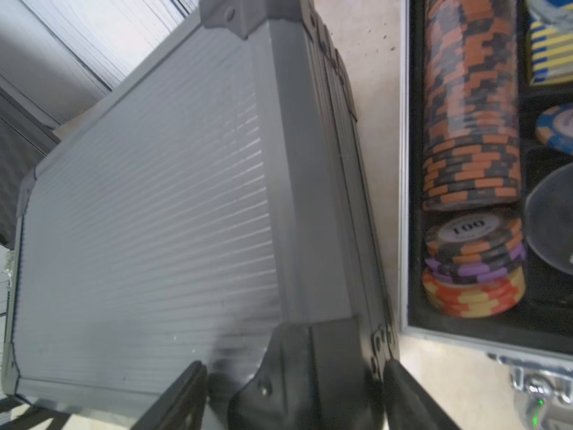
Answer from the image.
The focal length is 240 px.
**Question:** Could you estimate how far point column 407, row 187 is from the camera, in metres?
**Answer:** about 0.124 metres

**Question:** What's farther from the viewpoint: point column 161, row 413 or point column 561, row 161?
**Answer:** point column 561, row 161

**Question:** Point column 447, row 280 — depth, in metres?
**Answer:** about 0.108 metres

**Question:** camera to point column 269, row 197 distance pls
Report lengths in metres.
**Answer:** about 0.090 metres

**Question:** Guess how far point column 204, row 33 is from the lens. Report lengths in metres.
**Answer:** about 0.126 metres

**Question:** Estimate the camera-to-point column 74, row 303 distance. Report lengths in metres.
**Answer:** about 0.171 metres

